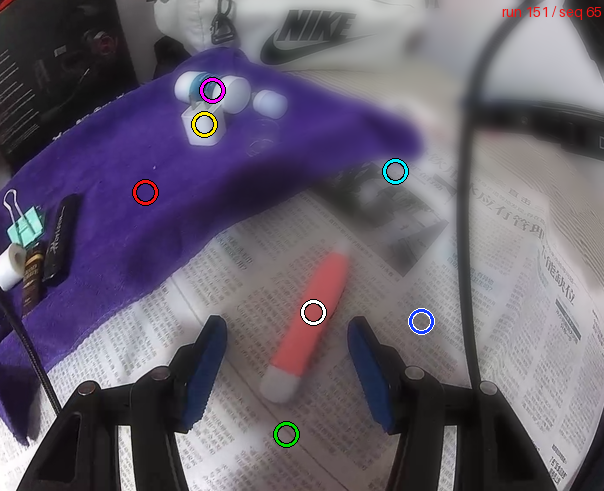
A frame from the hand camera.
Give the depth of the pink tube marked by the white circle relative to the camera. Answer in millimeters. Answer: 118
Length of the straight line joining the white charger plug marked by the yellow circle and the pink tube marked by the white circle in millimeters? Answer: 155
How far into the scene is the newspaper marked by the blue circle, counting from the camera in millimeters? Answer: 126
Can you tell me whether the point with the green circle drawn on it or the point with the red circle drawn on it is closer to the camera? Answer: point with the green circle drawn on it
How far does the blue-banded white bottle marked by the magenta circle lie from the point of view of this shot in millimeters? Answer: 195
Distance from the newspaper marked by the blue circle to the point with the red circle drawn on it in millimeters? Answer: 196
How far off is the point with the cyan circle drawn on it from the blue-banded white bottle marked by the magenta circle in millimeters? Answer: 169
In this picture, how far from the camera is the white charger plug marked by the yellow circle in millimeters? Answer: 175
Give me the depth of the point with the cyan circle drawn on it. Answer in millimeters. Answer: 186
